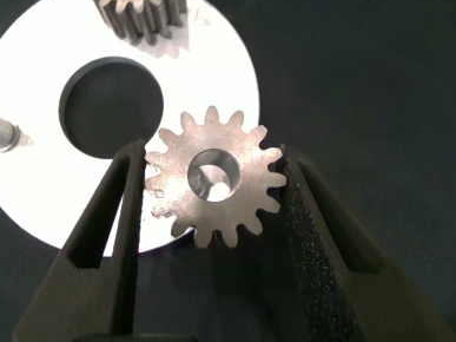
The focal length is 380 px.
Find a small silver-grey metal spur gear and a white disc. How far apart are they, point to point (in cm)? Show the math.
Small silver-grey metal spur gear: pixel (215, 204), depth ≈ 10.8 cm
White disc: pixel (59, 41), depth ≈ 19.1 cm
Difference across the image ≈ 10.1 cm
Depth difference = 19.1 − 10.8 = 8.3 cm
Straight-line distance = √(difference across the image² + depth difference²) = √(10.1² + 8.3²) = 13.1 cm
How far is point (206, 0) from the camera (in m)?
0.194
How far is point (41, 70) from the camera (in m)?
0.189
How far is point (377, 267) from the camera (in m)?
0.078
